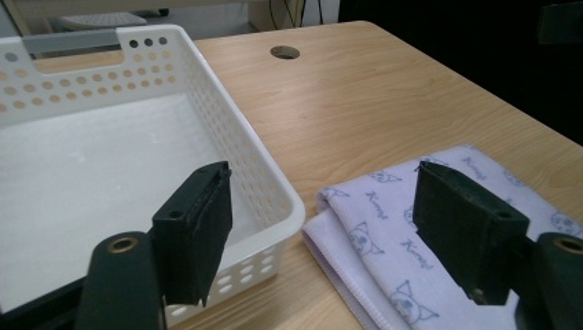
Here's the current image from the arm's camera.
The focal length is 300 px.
how far between the cloth at (371, 233) and pixel (363, 182)
2.0 in

For this image, determine the depth of the cloth at (371, 233).
9.0 in

Where along the depth axis is pixel (417, 107), counting from the camera?
16.1 in

How far is pixel (311, 268) from where the picture was taken?
9.1 in

